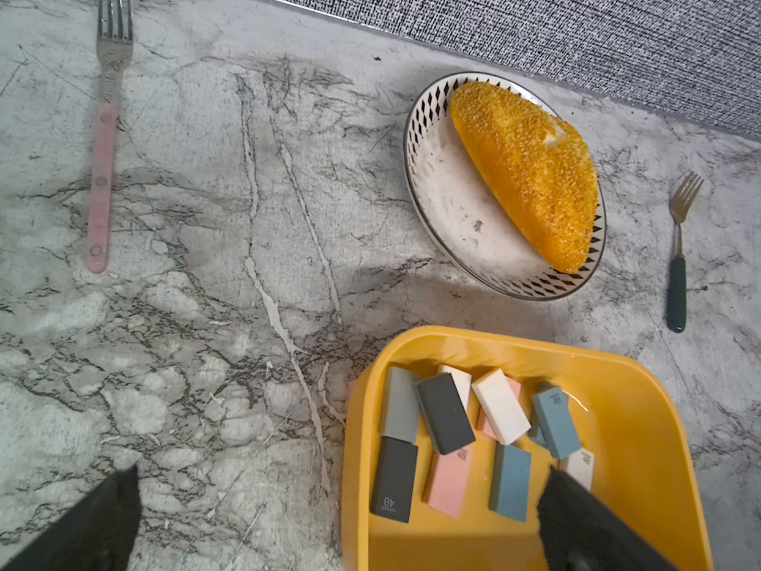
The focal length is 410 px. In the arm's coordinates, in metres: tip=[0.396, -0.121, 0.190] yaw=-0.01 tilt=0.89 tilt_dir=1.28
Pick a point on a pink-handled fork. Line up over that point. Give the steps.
Pink-handled fork: pixel (101, 182)
Where the gripper would land: (235, 453)
Error right in the image ≈ -0.101 m
Error up in the image ≈ 0.155 m
Image right, in the arm's axes = (cos(yaw), sin(yaw)) = (cos(-0.01), sin(-0.01)) = (1.000, -0.010)
Image up, in the arm's axes = (-sin(yaw), cos(yaw)) = (0.010, 1.000)
Move = error right * image right + error up * image up = -0.101 * (1.000, -0.010) + 0.155 * (0.010, 1.000) = (-0.099, 0.156) m
Target = tip + move = (0.396, -0.121) + (-0.099, 0.156) = (0.297, 0.035) m
Distance to move = sqrt((-0.099)^2 + 0.156^2) = 0.185 m
Already lined up (within 0.02 m)? 0.185 >= 0.02, so no
